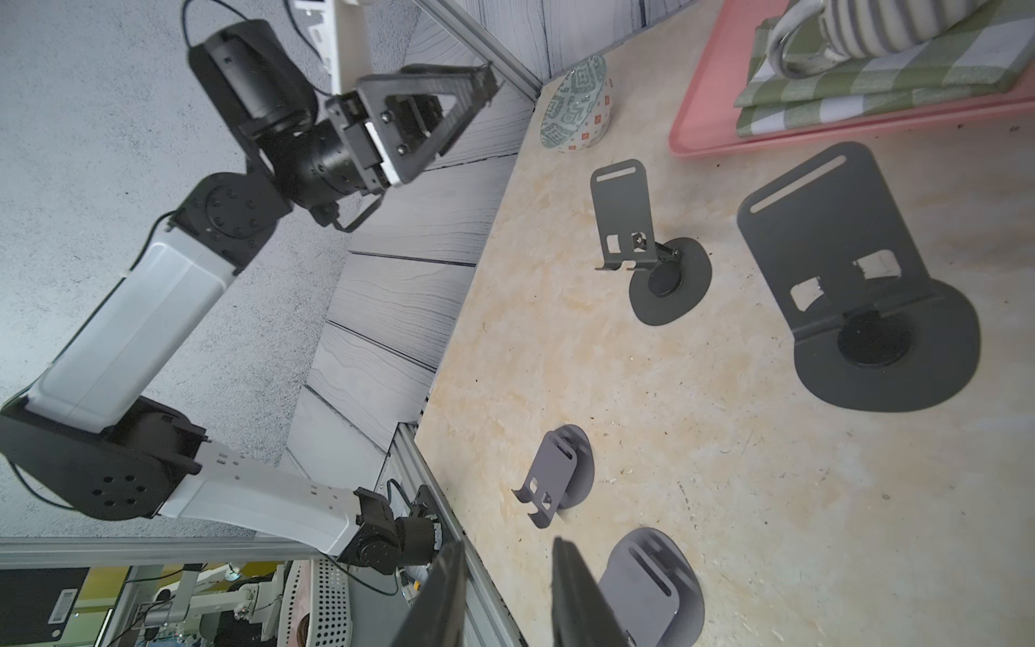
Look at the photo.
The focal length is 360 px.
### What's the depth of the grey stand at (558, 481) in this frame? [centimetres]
The camera is 37.9 cm from the grey stand at (558, 481).

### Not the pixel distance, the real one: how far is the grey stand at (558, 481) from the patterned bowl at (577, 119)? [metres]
roughly 0.414 m

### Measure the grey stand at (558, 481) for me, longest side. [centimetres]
Roughly 10.1 cm at its longest.

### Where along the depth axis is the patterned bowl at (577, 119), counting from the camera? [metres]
Looks like 0.467 m.

